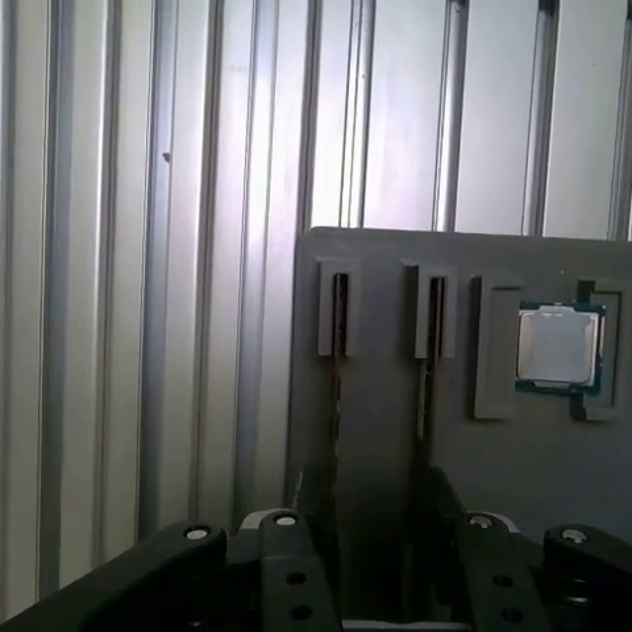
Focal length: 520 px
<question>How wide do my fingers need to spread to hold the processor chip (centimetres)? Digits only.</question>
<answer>3.2</answer>
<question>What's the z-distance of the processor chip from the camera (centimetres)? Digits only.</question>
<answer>21.0</answer>
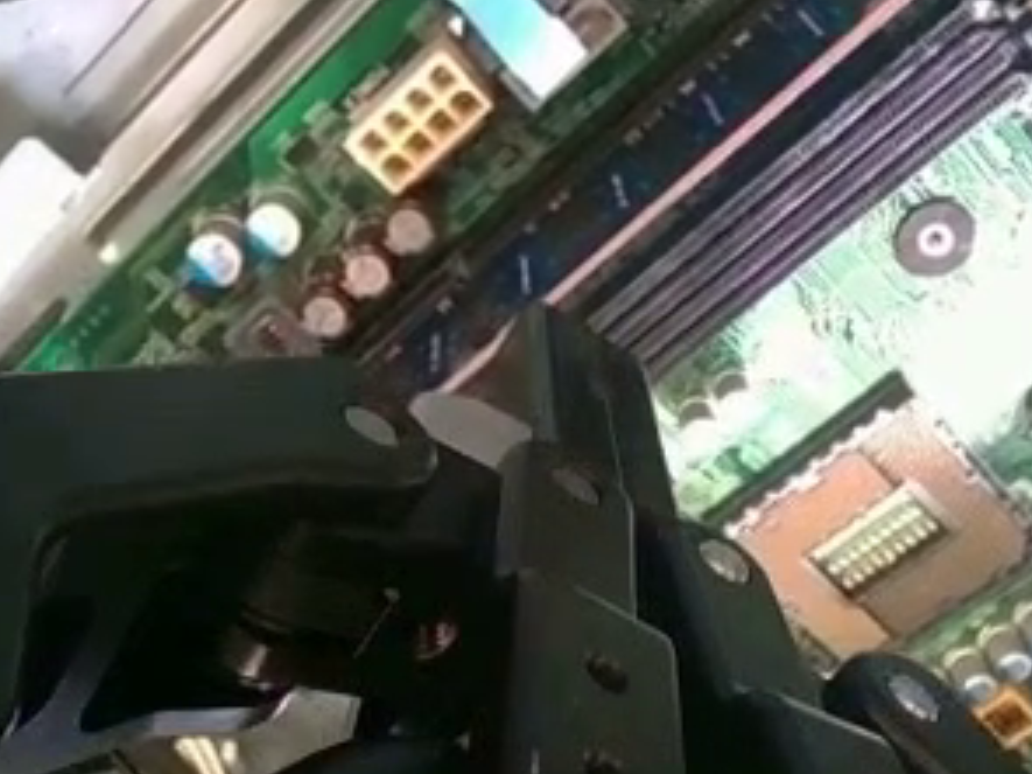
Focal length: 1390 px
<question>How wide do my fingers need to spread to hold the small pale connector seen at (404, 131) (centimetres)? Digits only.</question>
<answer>1.2</answer>
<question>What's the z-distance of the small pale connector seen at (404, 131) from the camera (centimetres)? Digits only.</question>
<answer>18.2</answer>
